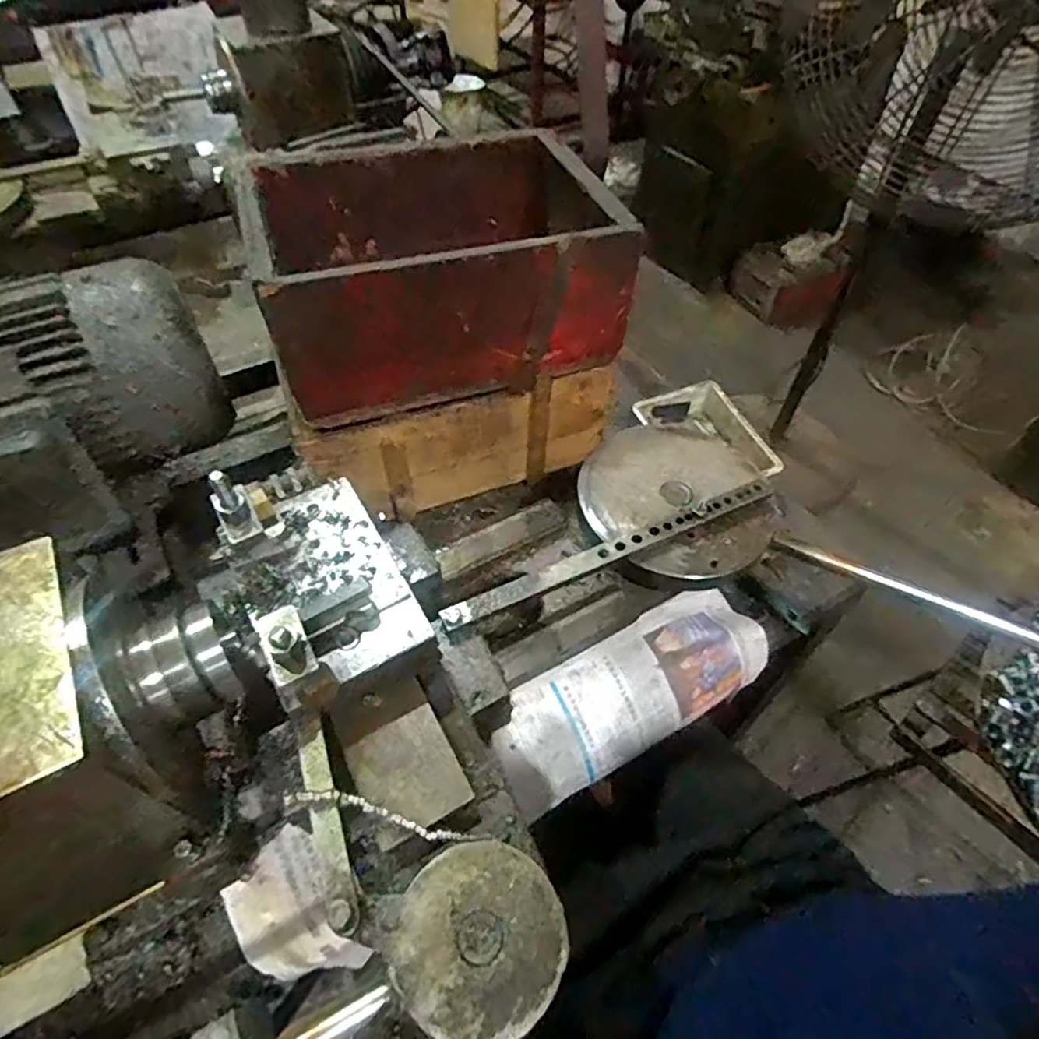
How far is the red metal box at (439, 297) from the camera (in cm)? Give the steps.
Edges: (245, 252), (643, 252)
Actual span: about 41.6 cm
Apparent span = 643 - 245 = 398 px
Focal length: about 620 px
Depth = focal length * actual span / apparent span = 620 * 41.6 / 398 = 64.8 cm
